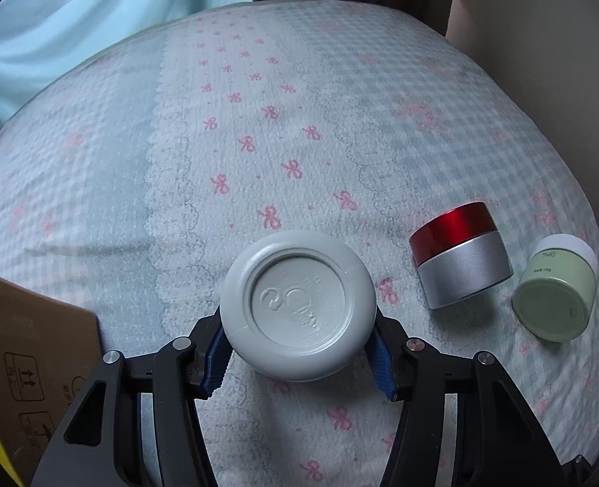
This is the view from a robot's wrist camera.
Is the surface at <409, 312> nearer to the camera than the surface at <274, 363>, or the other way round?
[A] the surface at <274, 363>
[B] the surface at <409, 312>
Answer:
[A]
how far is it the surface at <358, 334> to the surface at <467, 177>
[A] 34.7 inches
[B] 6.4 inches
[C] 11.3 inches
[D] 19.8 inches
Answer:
[B]
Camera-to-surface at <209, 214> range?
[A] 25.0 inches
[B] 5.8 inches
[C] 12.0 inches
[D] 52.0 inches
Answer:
[B]
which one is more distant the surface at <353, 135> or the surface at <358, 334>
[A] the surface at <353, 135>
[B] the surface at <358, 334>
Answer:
[A]
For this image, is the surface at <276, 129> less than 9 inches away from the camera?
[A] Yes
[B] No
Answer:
[A]
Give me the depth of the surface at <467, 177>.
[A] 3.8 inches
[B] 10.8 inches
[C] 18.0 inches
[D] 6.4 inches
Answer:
[D]
